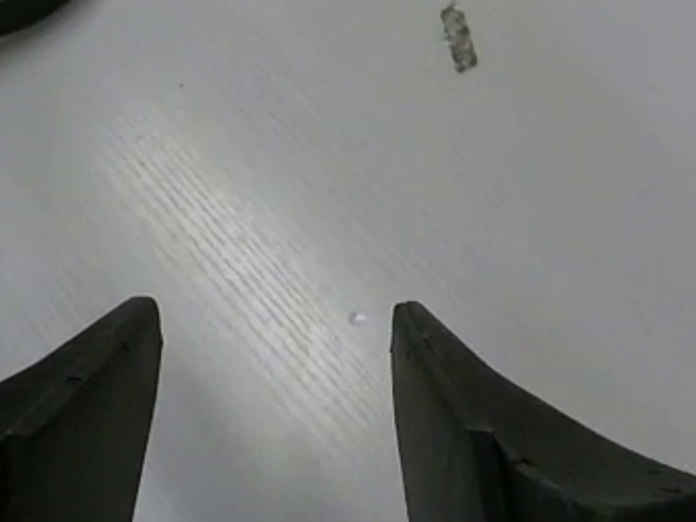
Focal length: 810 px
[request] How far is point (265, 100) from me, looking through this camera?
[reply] 32.7 centimeters.
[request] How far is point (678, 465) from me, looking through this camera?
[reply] 28.2 centimeters.
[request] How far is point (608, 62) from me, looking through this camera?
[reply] 32.1 centimeters.
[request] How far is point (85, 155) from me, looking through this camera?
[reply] 32.7 centimeters.
